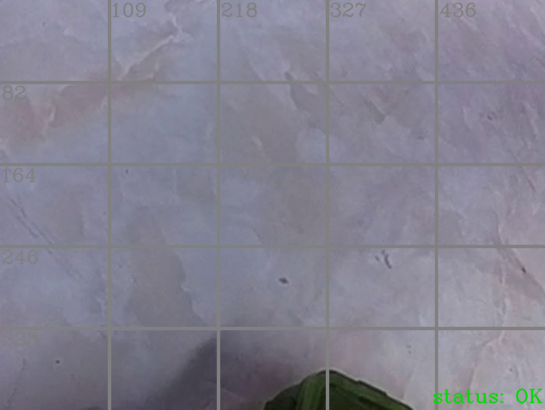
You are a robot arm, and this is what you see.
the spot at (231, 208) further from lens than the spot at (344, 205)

No.

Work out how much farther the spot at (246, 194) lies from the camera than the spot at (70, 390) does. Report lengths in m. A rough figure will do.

~0.04 m.

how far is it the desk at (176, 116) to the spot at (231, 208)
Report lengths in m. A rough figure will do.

~0.03 m.

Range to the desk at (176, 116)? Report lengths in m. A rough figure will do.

~0.14 m.

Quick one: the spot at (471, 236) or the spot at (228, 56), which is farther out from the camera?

The spot at (471, 236).

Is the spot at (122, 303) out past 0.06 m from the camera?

Yes.

